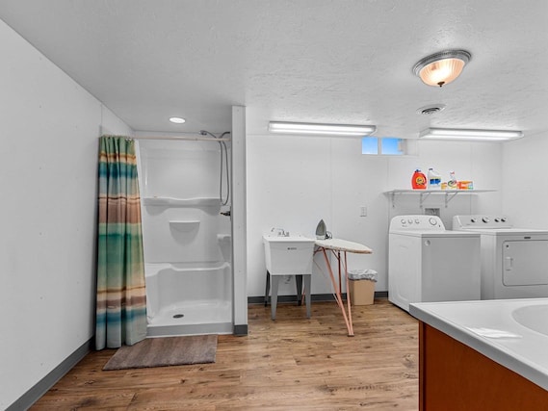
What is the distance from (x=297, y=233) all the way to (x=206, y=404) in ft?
7.46

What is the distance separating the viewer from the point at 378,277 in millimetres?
3946

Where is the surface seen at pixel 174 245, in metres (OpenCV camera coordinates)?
(-1.16, 0.47, 3.62)

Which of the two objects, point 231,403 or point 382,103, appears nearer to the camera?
point 231,403

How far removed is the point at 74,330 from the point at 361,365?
2.08 metres

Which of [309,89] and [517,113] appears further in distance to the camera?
[517,113]

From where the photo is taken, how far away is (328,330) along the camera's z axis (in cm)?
286

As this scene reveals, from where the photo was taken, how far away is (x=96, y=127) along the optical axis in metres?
2.59

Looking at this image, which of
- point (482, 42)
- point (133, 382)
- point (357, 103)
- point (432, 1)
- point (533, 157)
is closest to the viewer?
point (432, 1)

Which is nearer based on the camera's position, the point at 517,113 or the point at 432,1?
the point at 432,1

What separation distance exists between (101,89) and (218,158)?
5.10 feet

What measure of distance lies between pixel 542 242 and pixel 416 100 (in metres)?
2.26

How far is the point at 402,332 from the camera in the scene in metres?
2.82

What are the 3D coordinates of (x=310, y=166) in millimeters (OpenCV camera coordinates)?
(457, -492, 3835)

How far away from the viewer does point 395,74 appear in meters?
2.14

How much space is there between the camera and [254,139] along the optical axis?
3.77 metres

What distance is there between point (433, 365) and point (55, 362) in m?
2.23

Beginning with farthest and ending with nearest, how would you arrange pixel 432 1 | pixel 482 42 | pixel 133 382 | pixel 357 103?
pixel 357 103
pixel 133 382
pixel 482 42
pixel 432 1

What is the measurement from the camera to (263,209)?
12.3 ft

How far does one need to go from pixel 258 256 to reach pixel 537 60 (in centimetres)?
300

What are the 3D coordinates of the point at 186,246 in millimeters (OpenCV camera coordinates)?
(-1027, 486, 3639)

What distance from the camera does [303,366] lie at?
2.21 m

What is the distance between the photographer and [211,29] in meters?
1.61
